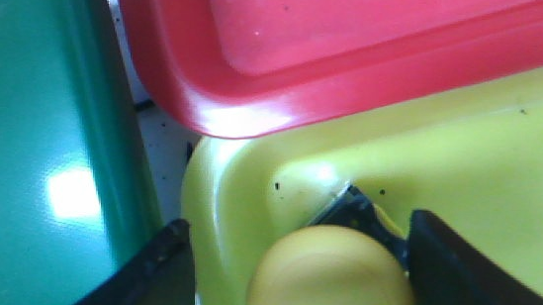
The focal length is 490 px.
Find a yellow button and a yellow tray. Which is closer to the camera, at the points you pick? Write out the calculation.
Yellow button: pixel (331, 299), depth ~ 10.5 cm
Yellow tray: pixel (509, 156), depth ~ 17.6 cm
Depths: 10.5 < 17.6
Closer: yellow button
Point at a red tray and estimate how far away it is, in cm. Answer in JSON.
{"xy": [292, 10], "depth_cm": 18.7}
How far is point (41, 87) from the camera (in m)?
0.125
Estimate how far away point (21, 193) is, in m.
0.125
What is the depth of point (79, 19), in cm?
12.7
